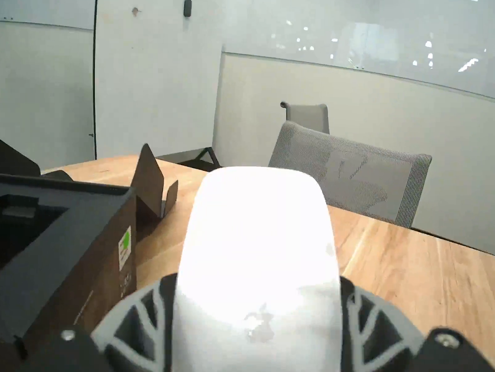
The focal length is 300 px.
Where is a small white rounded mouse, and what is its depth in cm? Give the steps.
Location: (257, 300)
Opposite edges: (176, 289), (339, 297)
Size in pixels = sqrt((339 - 176)^2 + (297 - 289)^2) = 163 px
Physical size: about 5.6 cm
Distance from the camera = focal length * physical size / size in pixels = 300 * 5.6 / 163 = 10.3 cm
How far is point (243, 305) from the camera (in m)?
0.10
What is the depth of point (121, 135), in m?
2.00
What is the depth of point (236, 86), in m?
2.78
